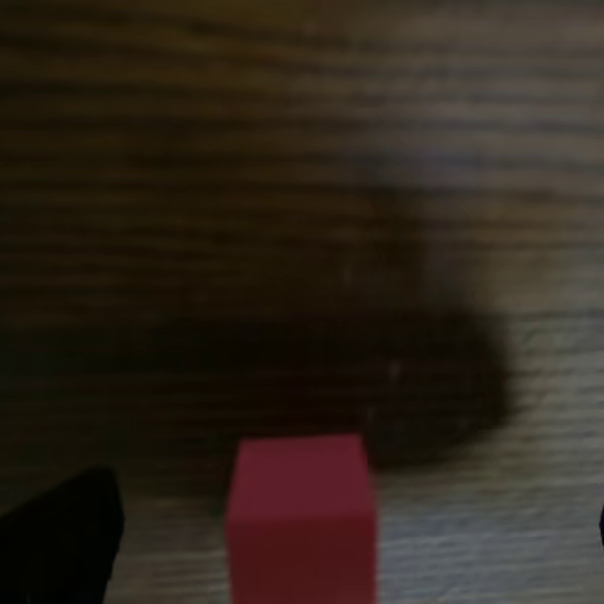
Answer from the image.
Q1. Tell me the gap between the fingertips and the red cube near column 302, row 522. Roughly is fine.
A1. 0.01 meters

